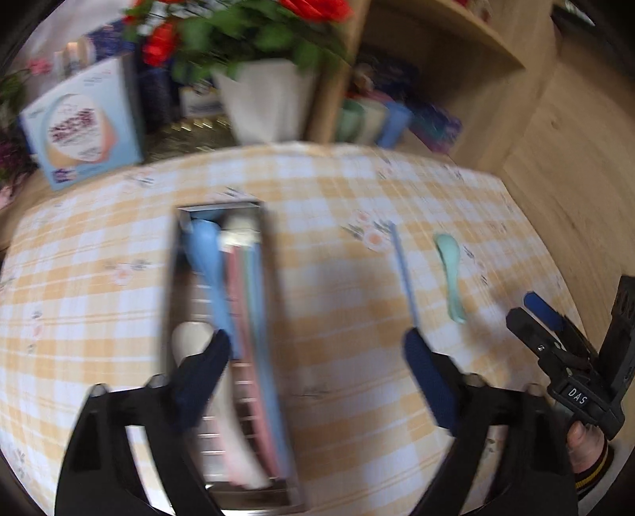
- Can you tell me whether point (x=450, y=168) or point (x=412, y=312) is closer to the camera?
= point (x=412, y=312)
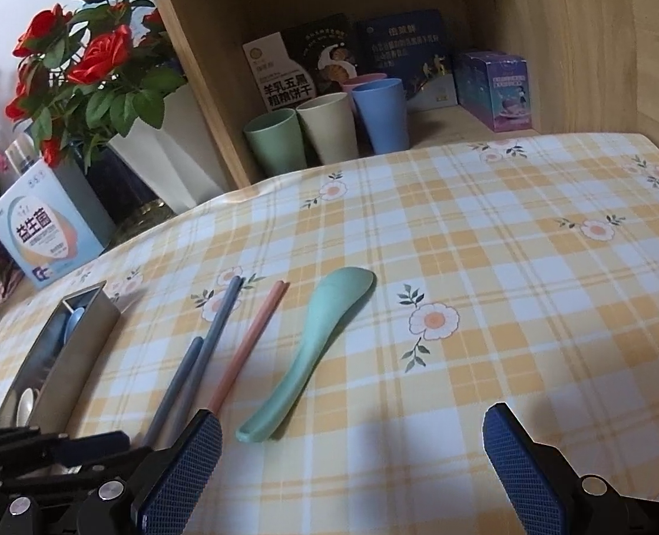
- Can you tell me whether point (x=504, y=308) or point (x=564, y=92) is closer to the camera?
= point (x=504, y=308)
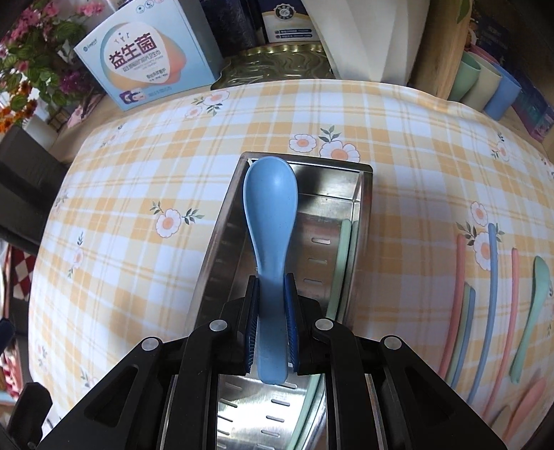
- Can you tell me whether point (x=314, y=323) or point (x=148, y=252) is closer to the camera?
= point (x=314, y=323)
